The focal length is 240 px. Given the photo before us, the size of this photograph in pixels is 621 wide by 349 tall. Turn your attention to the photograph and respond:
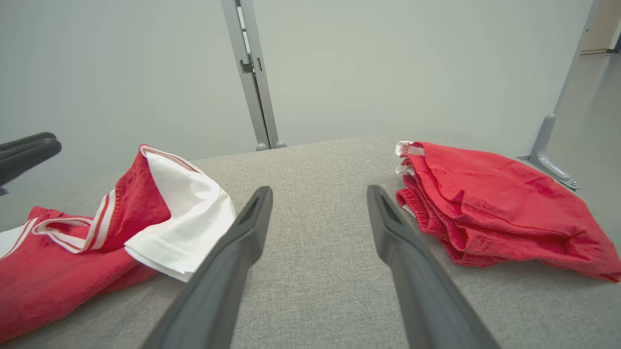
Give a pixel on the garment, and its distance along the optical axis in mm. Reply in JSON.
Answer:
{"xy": [145, 213], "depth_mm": 237}

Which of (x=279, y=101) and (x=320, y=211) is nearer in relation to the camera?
(x=320, y=211)

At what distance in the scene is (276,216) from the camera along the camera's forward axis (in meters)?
0.285

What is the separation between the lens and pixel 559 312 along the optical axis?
16.8cm

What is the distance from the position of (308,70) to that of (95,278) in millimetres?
680

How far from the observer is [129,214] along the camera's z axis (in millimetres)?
232

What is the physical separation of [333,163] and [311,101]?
1.437 feet

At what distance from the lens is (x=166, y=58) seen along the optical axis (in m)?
0.671

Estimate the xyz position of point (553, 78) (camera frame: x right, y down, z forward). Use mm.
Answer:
(837, -330, 785)

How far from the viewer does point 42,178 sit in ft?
2.658

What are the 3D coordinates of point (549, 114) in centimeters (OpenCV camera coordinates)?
(88.1, -22.2, 84.7)

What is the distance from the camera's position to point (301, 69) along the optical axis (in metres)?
0.713

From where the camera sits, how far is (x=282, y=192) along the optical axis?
32.5cm

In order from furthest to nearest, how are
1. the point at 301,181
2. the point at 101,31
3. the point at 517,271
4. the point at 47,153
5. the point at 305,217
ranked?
the point at 101,31 > the point at 301,181 > the point at 305,217 > the point at 517,271 > the point at 47,153

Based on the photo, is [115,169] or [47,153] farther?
[115,169]

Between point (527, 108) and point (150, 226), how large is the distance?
1.152m

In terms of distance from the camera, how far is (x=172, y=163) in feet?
0.706

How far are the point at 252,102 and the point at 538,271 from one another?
0.744 meters
